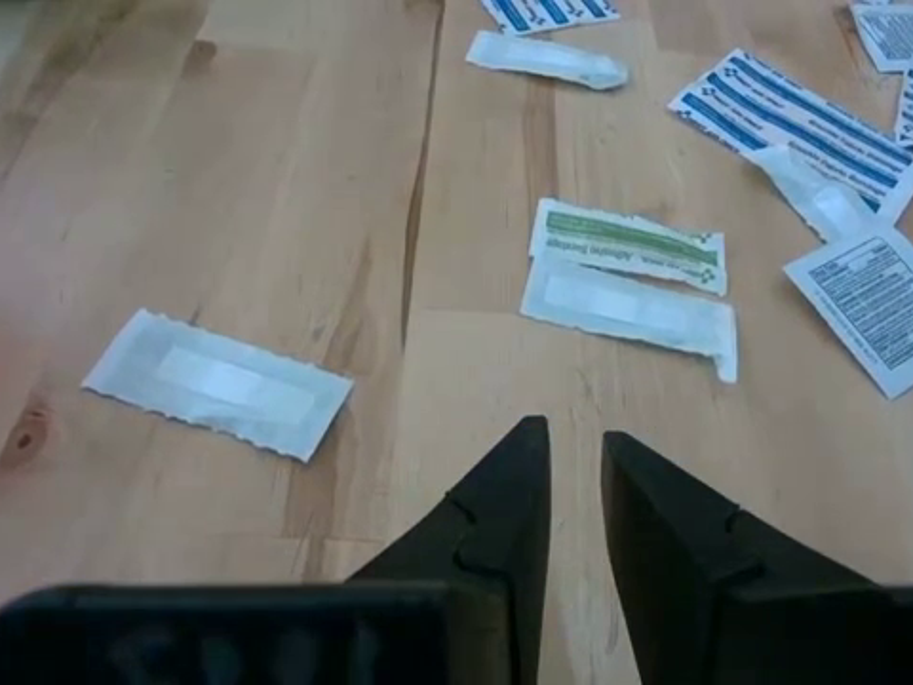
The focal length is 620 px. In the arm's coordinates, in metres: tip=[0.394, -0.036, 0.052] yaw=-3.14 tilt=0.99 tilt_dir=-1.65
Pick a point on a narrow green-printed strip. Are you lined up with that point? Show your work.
Narrow green-printed strip: pixel (573, 225)
Spot straight below the gripper: (541, 534)
Gap right in the picture ≈ 0.011 m
Gap up in the picture ≈ 0.094 m
Picture right, in the arm's axes = (cos(yaw), sin(yaw)) = (cos(-3.14), sin(-3.14)) = (-1.000, -0.002)
Picture up, in the arm's axes = (-sin(yaw), cos(yaw)) = (0.002, -1.000)
Move = gap right * picture right + gap up * picture up = 0.011 * (-1.000, -0.002) + 0.094 * (0.002, -1.000) = (-0.011, -0.094) m
Target = tip + move = (0.394, -0.036) + (-0.011, -0.094) = (0.383, -0.130) m
Length of the move = sqrt((-0.011)^2 + (-0.094)^2) = 0.095 m
Lined up (within 0.02 m)? 0.095 >= 0.02, so no
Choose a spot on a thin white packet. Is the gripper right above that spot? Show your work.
Thin white packet: pixel (196, 377)
Spot straight below the gripper: (541, 534)
Gap right in the picture ≈ -0.086 m
Gap up in the picture ≈ 0.034 m
Picture right, in the arm's axes = (cos(yaw), sin(yaw)) = (cos(-3.14), sin(-3.14)) = (-1.000, -0.002)
Picture up, in the arm's axes = (-sin(yaw), cos(yaw)) = (0.002, -1.000)
Move = gap right * picture right + gap up * picture up = -0.086 * (-1.000, -0.002) + 0.034 * (0.002, -1.000) = (0.086, -0.034) m
Target = tip + move = (0.394, -0.036) + (0.086, -0.034) = (0.480, -0.070) m
Length of the move = sqrt(0.086^2 + (-0.034)^2) = 0.092 m
Lined up (within 0.02 m)? 0.092 >= 0.02, so no
